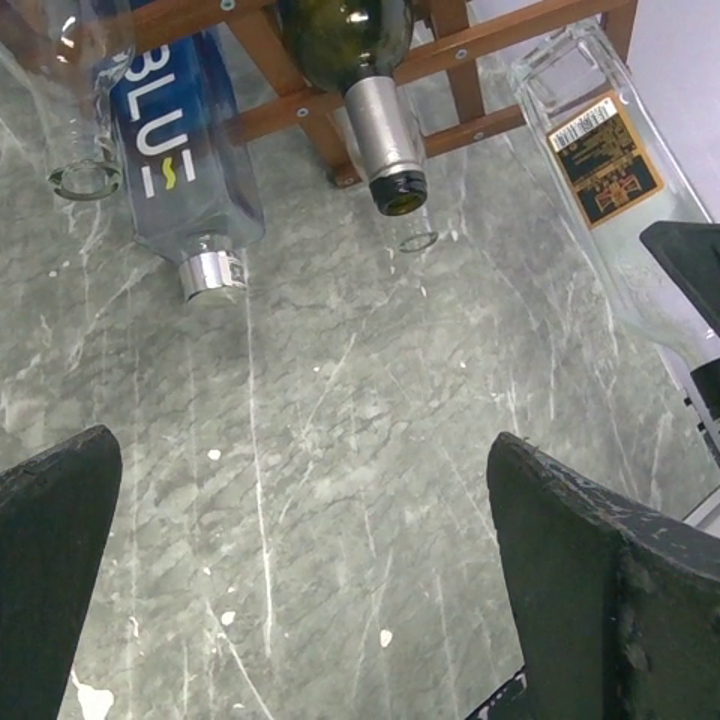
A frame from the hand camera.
Operator: Provide the 3D position vector of the blue bottle in the camera's frame, axes x forward, y right, z up, in meters.
Robot: (0.337, -0.071, 0.098)
